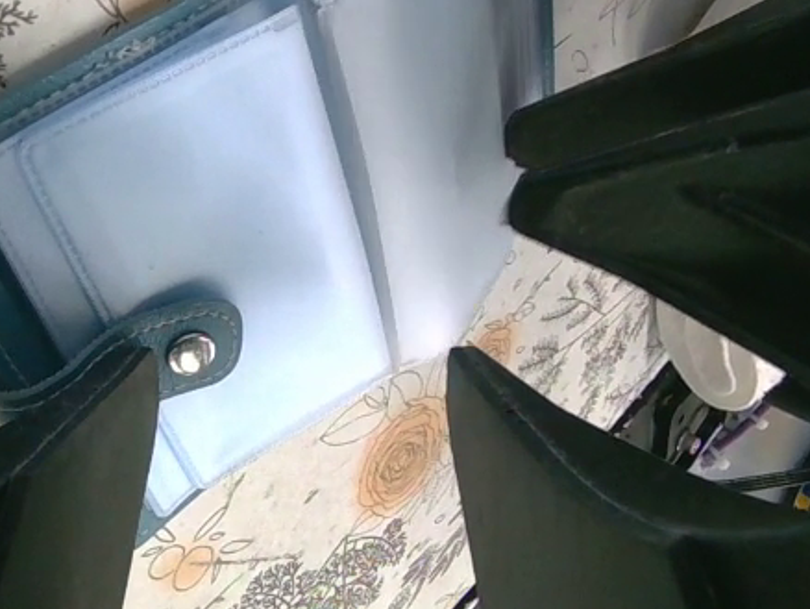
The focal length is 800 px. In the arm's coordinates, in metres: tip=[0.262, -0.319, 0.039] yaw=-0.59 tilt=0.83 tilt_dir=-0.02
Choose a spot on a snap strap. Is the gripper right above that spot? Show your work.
Snap strap: at (176, 348)
Going straight down, the gripper lands at: (243, 316)
Offset right in the picture ~ -0.016 m
Offset up in the picture ~ -0.002 m
Picture right, in the arm's axes = (cos(yaw), sin(yaw)) = (cos(-0.59), sin(-0.59)) = (0.831, -0.556)
Picture up, in the arm's axes = (-sin(yaw), cos(yaw)) = (0.556, 0.831)
Move = offset right * picture right + offset up * picture up = -0.016 * (0.831, -0.556) + (-0.002) * (0.556, 0.831) = (-0.014, 0.007) m
Goal = tip + move = (0.262, -0.319) + (-0.014, 0.007) = (0.248, -0.312) m
Distance to move = sqrt((-0.014)**2 + 0.007**2) = 0.016 m
Lined up (within 0.02 m)? 0.016 < 0.02, so yes
